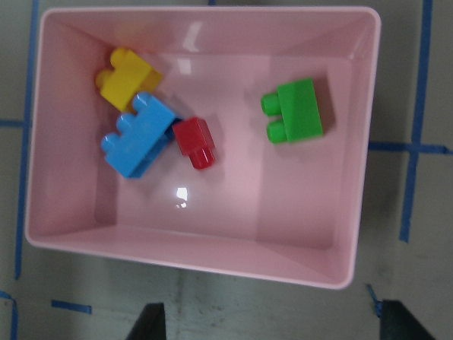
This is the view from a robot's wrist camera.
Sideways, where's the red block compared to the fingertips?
Left 3 inches.
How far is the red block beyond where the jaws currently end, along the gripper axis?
10 inches.
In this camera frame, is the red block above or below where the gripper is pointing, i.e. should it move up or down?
Up.
